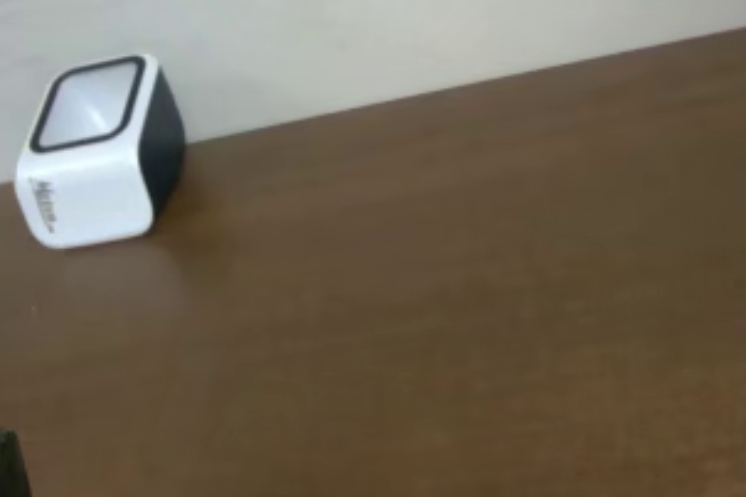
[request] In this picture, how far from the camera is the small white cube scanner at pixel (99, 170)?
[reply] 0.511 m.
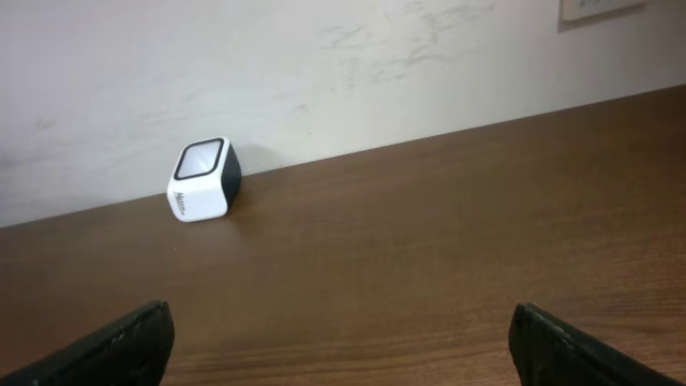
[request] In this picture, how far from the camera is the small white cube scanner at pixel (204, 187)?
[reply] 0.511 m.
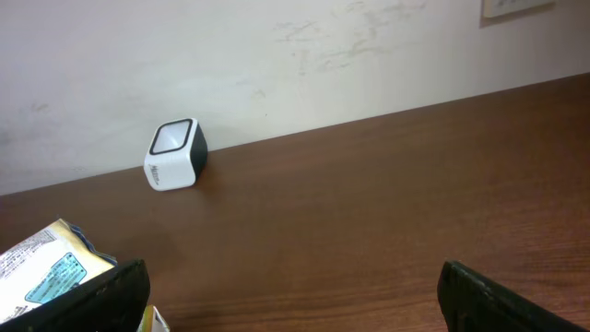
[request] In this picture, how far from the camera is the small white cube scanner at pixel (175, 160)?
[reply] 0.511 m.
